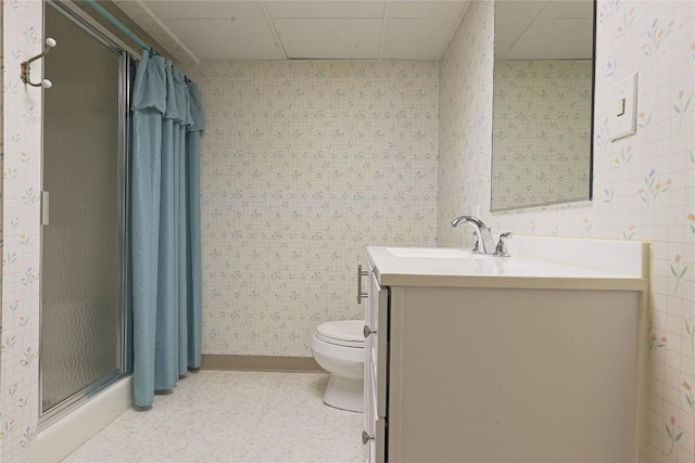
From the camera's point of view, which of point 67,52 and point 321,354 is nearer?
point 67,52

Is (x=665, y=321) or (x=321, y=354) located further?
(x=321, y=354)

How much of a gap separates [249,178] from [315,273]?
2.58 feet

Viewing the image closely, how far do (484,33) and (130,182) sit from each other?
1.92 metres

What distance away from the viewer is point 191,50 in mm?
2811

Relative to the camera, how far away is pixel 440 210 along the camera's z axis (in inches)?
113

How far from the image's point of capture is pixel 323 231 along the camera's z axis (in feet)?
9.76

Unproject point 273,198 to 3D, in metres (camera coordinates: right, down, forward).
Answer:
(-0.50, -0.22, 2.98)

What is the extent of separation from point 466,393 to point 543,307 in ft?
0.67

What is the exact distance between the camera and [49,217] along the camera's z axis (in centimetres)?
176

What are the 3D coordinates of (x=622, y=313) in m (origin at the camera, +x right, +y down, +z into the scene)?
(0.50, 0.15, 0.80)

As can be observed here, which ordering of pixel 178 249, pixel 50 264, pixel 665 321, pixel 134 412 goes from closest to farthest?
1. pixel 665 321
2. pixel 50 264
3. pixel 134 412
4. pixel 178 249

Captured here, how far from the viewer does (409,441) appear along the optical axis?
0.78m

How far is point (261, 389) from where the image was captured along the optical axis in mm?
2633

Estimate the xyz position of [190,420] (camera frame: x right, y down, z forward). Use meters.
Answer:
(-0.79, 0.95, 2.21)

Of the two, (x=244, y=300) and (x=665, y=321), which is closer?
(x=665, y=321)

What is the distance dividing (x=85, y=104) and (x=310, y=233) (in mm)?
1474

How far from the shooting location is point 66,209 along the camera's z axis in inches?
74.1

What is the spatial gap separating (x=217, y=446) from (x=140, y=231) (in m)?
1.12

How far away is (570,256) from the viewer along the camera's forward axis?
1.07 metres

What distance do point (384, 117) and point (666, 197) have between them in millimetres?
2302

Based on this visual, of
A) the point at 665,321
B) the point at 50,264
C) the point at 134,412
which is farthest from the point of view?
the point at 134,412

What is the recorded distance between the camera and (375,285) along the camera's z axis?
997 millimetres
